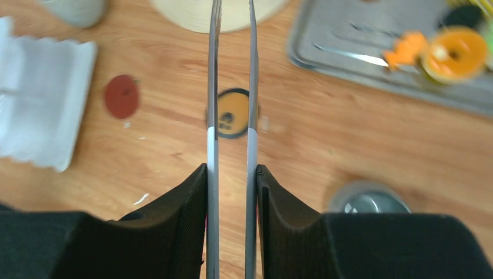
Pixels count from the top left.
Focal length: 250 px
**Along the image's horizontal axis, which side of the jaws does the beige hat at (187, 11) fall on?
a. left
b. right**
a. left

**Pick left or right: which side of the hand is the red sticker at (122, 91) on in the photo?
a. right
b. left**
b. left

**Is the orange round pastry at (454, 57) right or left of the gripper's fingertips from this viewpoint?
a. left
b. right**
b. right

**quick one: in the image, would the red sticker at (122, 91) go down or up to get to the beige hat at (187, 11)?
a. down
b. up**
b. up

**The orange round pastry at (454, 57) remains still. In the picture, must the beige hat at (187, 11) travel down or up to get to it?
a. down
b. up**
a. down

